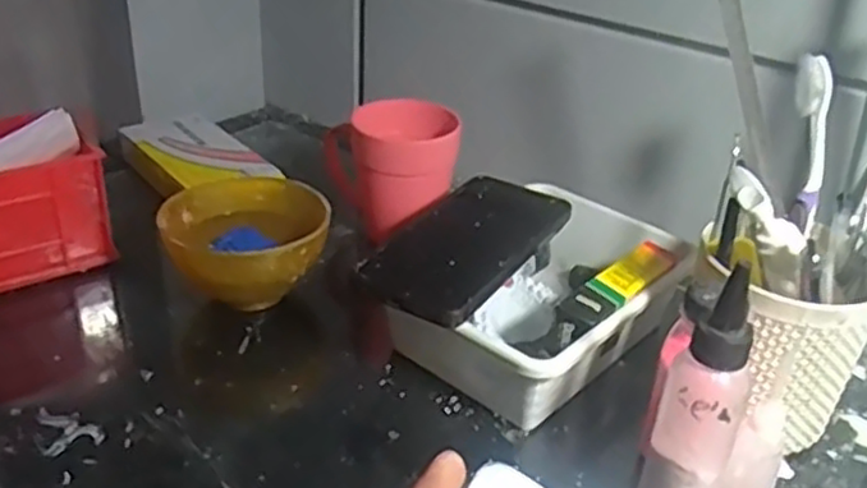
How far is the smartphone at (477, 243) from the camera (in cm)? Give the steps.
Edge pixels: (396, 308), (524, 187)
Actual size across the view: about 11.2 cm
Size in pixels = sqrt((524 - 396)^2 + (308 - 187)^2) = 176 px
Focal length: about 830 px
Distance = focal length * actual size / size in pixels = 830 * 11.2 / 176 = 52.8 cm
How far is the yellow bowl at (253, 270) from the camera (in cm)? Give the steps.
Edge pixels: (155, 221), (330, 221)
Actual size across the view: about 12.0 cm
Size in pixels = 330 - 155 = 175 px
Distance = focal length * actual size / size in pixels = 830 * 12.0 / 175 = 56.9 cm
